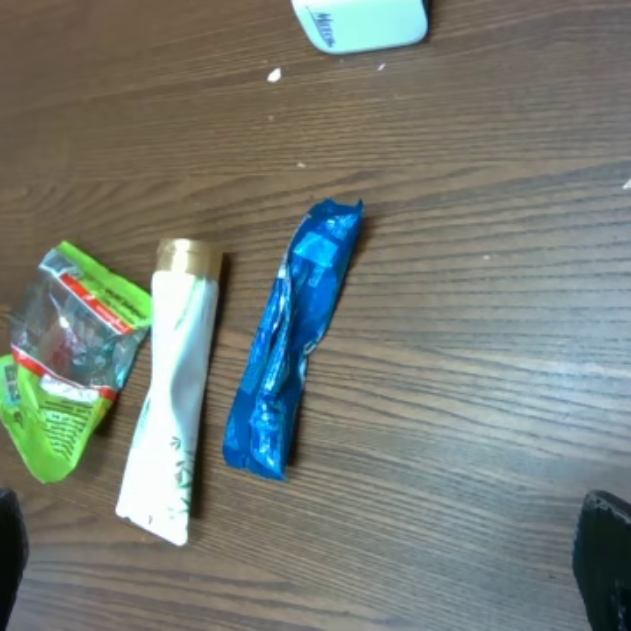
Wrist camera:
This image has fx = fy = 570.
Question: Seen from the wrist camera, if a straight sideways move brings the gripper against the white tube, which side of the white tube, left or right, stays untouched?
Answer: left

Question: Which direction, right or left, do you sweep the white tube to get it closer to the gripper, as the camera sees it?
Answer: right

Question: If you convert top-origin pixel y to y-up coordinates using y' = height - y, which has the larger y', the white tube or the green packet @ [81, 318]?
Answer: the green packet

Question: To bring the green packet @ [81, 318] within the gripper's grasp, should the gripper travel toward the camera image's right side?
Answer: no

